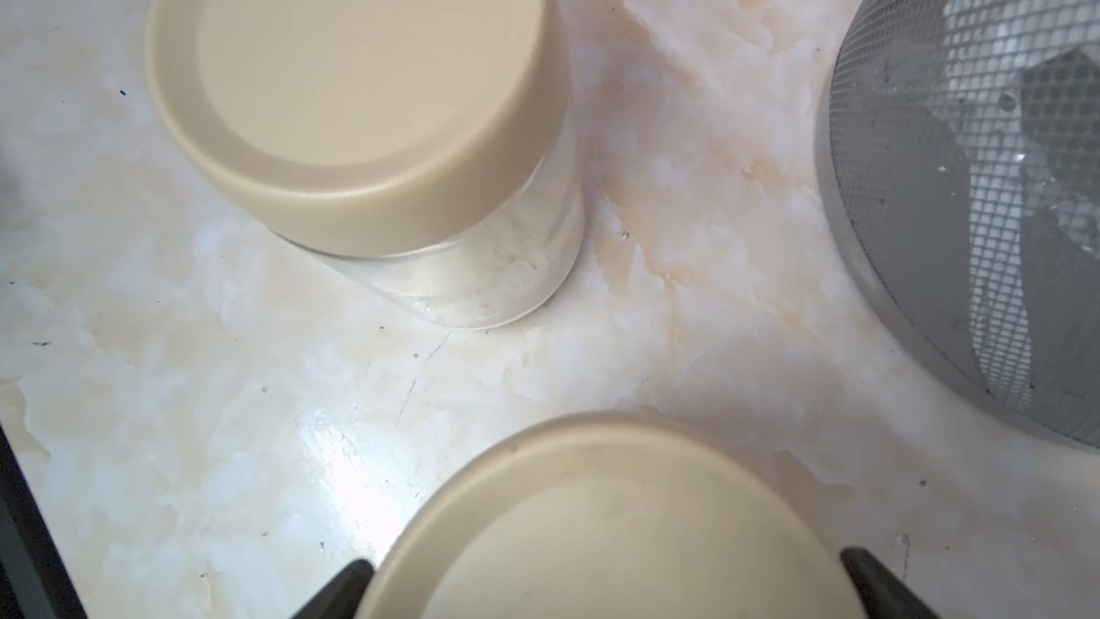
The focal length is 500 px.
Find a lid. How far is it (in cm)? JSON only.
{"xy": [607, 607], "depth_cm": 7.0}
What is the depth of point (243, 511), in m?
0.184
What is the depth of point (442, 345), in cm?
19.9
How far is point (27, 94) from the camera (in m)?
0.227
